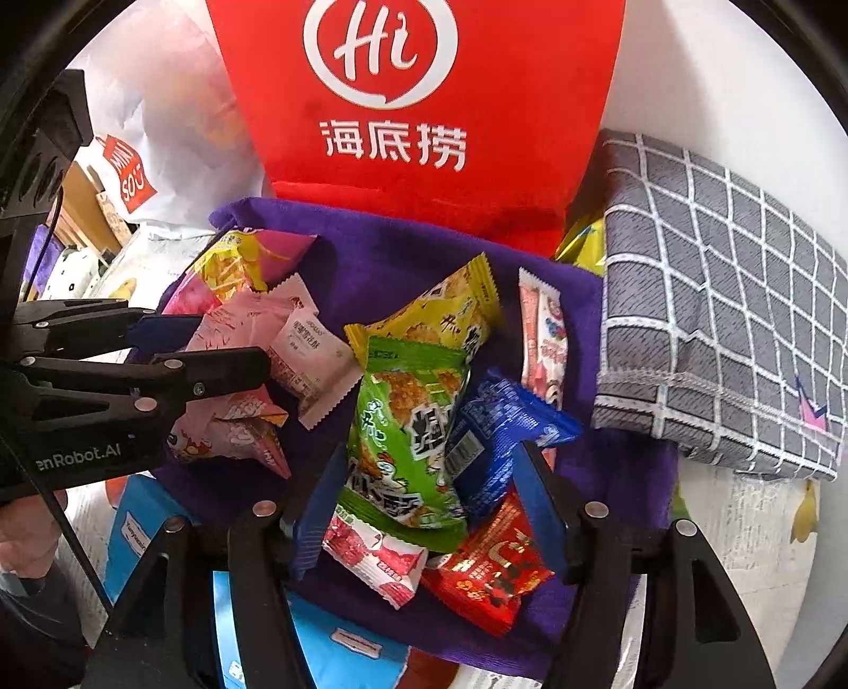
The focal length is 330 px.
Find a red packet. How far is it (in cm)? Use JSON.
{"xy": [487, 573], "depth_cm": 11.8}
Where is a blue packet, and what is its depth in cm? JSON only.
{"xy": [493, 430], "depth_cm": 13.4}
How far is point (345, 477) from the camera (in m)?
0.106
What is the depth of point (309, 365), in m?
0.160
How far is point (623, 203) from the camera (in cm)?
16.1
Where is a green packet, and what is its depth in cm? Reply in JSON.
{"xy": [402, 430], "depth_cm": 10.3}
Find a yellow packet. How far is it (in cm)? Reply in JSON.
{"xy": [440, 313], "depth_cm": 14.0}
